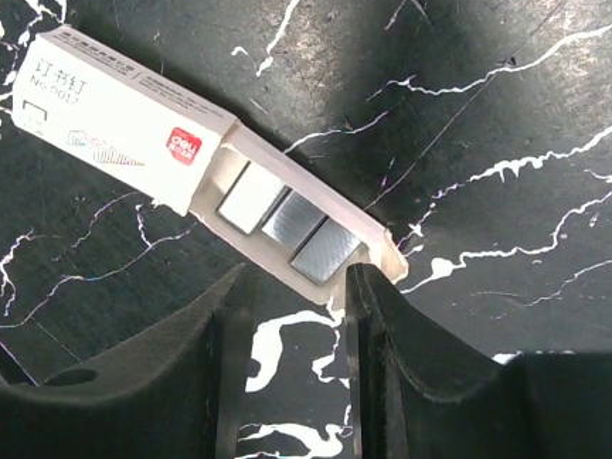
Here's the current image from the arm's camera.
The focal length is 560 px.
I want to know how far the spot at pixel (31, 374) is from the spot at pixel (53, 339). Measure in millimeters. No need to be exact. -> 25
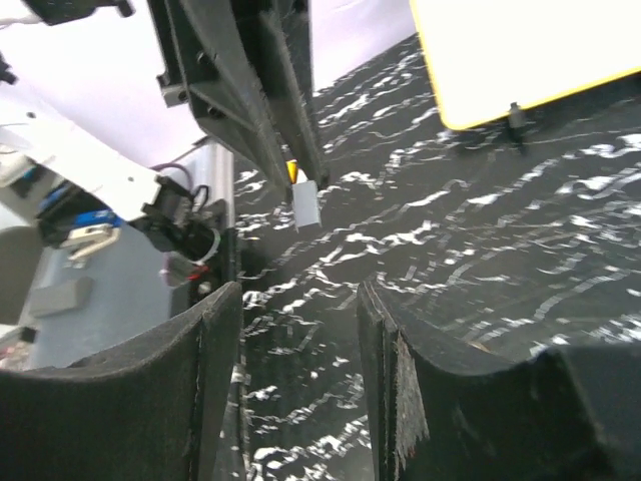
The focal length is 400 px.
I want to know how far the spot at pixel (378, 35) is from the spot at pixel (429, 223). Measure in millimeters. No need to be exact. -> 423
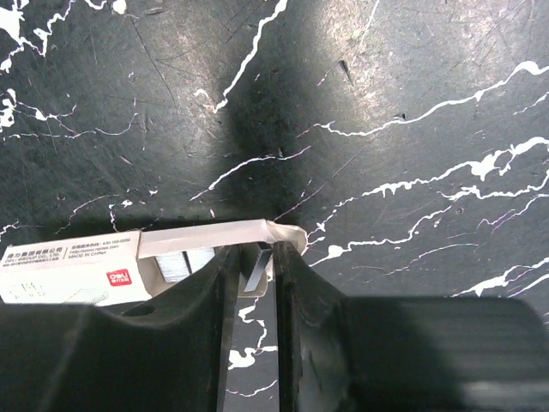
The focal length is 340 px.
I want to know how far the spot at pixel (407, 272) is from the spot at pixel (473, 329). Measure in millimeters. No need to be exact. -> 136
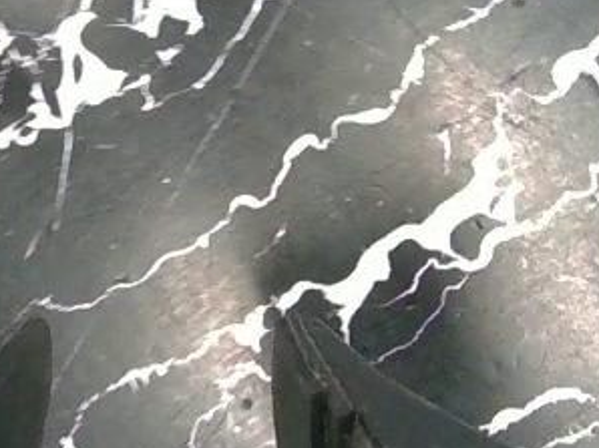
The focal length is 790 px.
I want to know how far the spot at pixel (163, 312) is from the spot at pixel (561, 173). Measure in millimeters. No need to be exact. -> 114
